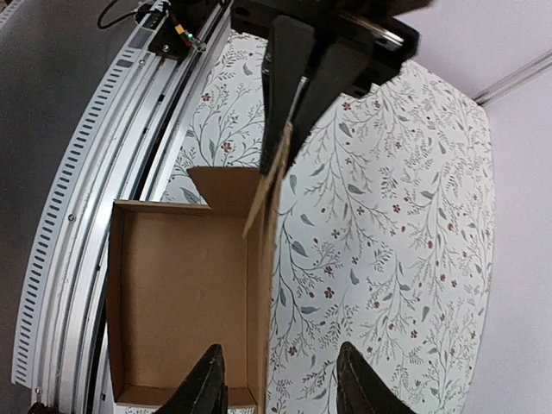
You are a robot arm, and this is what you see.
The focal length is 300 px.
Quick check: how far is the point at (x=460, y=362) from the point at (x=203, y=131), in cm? It's about 67.9 cm.
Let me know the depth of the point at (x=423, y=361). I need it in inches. The depth is 18.1 in.
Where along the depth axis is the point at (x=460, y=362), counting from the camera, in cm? It's 48.5 cm away.
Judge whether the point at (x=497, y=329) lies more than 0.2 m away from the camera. yep
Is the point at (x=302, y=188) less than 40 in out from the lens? yep
